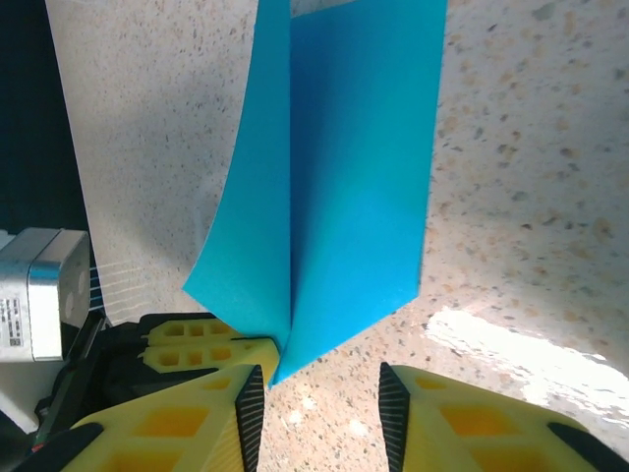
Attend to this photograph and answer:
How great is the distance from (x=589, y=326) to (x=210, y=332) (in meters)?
0.162

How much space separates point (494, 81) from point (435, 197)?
36 mm

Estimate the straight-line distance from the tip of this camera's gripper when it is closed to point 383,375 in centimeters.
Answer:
1.6

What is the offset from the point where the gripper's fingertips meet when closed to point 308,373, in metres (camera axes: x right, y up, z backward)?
(-0.005, -0.034, -0.104)

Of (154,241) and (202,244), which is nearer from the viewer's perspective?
(202,244)

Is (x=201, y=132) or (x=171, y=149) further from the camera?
(x=171, y=149)

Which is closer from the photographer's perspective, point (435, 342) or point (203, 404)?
point (203, 404)

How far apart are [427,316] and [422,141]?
0.192 feet

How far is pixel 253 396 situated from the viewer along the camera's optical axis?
0.082 metres

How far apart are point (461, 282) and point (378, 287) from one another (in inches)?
1.34

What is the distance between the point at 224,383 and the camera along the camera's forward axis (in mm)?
79

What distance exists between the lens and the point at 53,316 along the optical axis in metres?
0.146

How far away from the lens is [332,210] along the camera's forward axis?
157mm

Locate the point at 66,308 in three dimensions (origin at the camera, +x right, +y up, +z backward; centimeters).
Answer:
(-10.1, -2.8, -15.4)

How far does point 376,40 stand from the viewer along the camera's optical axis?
12.5cm

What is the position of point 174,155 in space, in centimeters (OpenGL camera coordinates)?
(-10.2, 6.1, -27.7)

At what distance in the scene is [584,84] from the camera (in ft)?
0.280

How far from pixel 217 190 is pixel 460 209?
0.525 ft

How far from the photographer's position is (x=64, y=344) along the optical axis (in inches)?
6.09

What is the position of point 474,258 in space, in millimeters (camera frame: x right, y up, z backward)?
(47, -5, -114)

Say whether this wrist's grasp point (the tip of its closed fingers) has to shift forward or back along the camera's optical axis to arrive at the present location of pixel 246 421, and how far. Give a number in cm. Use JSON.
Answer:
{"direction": "back", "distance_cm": 1.7}

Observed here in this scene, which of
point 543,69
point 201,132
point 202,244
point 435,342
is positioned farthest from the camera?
point 202,244

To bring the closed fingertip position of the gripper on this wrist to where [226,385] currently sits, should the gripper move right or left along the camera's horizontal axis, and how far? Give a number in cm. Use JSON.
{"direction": "left", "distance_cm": 1.9}

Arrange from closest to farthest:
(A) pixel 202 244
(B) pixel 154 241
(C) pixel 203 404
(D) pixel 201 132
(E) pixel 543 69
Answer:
(C) pixel 203 404 < (E) pixel 543 69 < (D) pixel 201 132 < (A) pixel 202 244 < (B) pixel 154 241

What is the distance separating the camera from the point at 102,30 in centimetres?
35.5

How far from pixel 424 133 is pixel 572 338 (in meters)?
0.070

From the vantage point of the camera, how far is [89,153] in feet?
1.652
